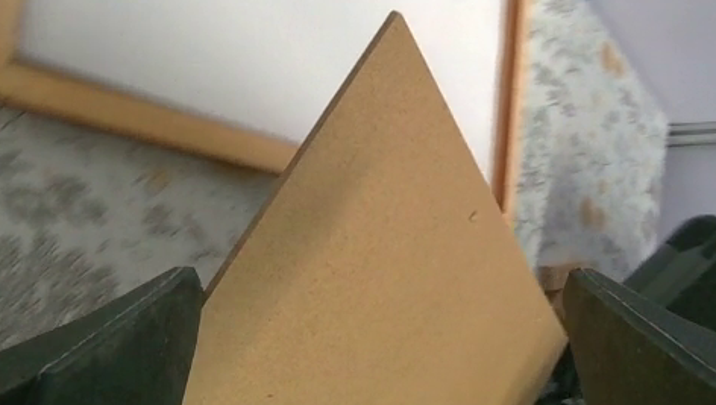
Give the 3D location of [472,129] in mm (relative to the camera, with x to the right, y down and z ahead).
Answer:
(100, -63, 560)

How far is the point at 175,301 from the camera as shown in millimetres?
130

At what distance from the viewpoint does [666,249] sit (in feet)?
1.889

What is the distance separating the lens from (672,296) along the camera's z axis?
1.825 ft

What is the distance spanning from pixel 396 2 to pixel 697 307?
1.284ft

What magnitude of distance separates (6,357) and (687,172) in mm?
1057

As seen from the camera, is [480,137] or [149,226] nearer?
[149,226]

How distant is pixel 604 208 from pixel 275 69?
1.722ft

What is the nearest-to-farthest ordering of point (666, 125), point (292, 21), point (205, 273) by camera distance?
point (205, 273)
point (292, 21)
point (666, 125)

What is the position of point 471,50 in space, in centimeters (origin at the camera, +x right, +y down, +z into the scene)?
(9.9, -13.2, 56.0)

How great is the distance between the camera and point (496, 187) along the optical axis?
0.577 meters

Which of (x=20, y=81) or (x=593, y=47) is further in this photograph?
(x=593, y=47)

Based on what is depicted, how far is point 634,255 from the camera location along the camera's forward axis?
854 mm

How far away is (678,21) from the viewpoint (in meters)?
0.753

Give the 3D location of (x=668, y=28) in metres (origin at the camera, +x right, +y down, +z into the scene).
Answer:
(0.380, -0.213, 0.770)

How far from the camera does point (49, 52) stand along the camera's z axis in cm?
30.0

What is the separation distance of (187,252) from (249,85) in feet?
0.338

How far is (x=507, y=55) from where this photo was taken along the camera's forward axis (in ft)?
1.943

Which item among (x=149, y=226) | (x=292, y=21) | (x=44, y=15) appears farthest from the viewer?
(x=292, y=21)

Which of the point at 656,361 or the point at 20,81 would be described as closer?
the point at 656,361

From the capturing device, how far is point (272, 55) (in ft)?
1.298

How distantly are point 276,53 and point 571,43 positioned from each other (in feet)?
1.428

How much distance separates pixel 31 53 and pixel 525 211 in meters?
0.465
